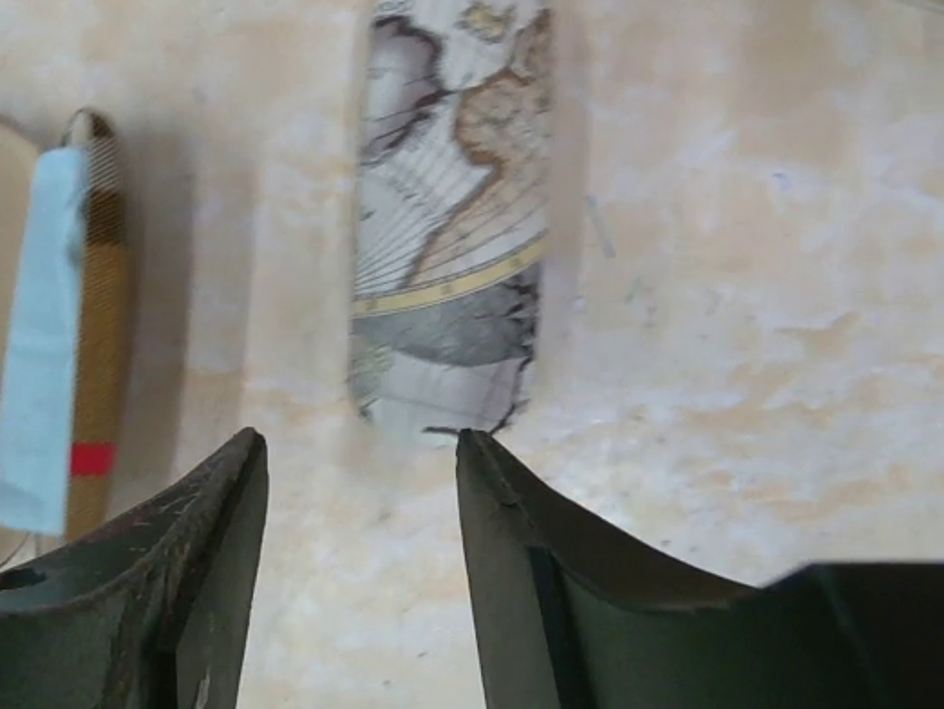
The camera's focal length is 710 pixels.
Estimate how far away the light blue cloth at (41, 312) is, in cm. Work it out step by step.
True span ≈ 13.4 cm
Endpoints: (25, 531), (54, 150)
Apparent span = sqrt((54 - 25)^2 + (531 - 150)^2) = 382 px
Depth = focal length * true span / apparent span = 710 * 13.4 / 382 = 24.9 cm
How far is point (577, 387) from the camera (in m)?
0.252
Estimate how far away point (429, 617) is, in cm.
25.5
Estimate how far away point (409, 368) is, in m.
0.219
